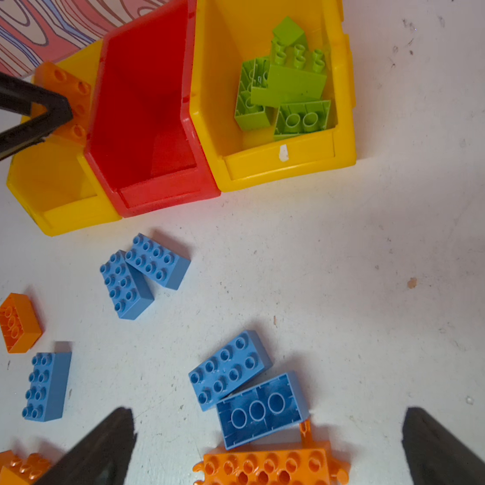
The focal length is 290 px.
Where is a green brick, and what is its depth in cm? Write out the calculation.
Location: (302, 117)
Edges: (275, 122), (328, 117)
Size in pixels = √((328 − 275)² + (122 − 117)²) = 53 px
Real size ≈ 4.8 cm
Depth = focal length × real size / size in pixels = 290 × 4.8 / 53 = 26.3 cm
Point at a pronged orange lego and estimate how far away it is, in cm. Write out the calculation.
Location: (17, 316)
Edges: (11, 293), (27, 350)
Size in pixels = √((27 − 11)² + (350 − 293)²) = 59 px
Real size ≈ 6.8 cm
Depth = focal length × real size / size in pixels = 290 × 6.8 / 59 = 33.4 cm
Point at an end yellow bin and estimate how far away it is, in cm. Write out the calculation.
Location: (247, 159)
Edges: (190, 96), (354, 93)
Size in pixels = √((354 − 190)² + (96 − 93)²) = 164 px
Real size ≈ 13.1 cm
Depth = focal length × real size / size in pixels = 290 × 13.1 / 164 = 23.2 cm
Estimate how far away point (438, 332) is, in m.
0.20
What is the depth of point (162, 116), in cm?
36.3
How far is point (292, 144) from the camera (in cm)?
23.4
